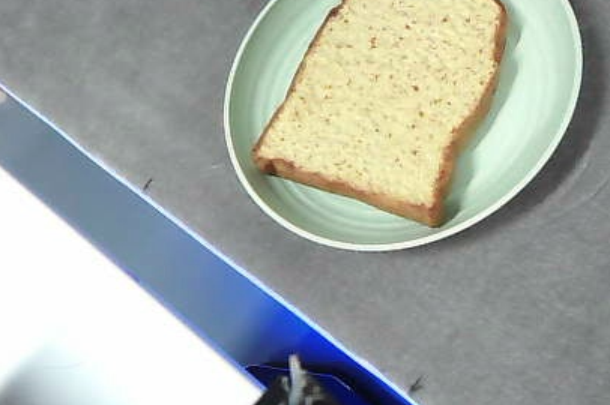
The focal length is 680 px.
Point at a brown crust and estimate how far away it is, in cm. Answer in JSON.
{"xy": [275, 167], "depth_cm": 38.3}
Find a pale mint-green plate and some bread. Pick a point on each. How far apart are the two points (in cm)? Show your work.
Pale mint-green plate: pixel (540, 81), depth ≈ 36.8 cm
Bread: pixel (395, 78), depth ≈ 37.4 cm
Offset in the image plane ≈ 7.7 cm
Depth offset = 37.4 − 36.8 = 0.6 cm
Straight-line distance = √(offset in the image plane² + depth offset²) = √(7.7² + 0.6²) = 7.7 cm
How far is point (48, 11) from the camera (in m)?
0.520
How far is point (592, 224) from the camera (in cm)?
34.0
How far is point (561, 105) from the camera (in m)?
0.348
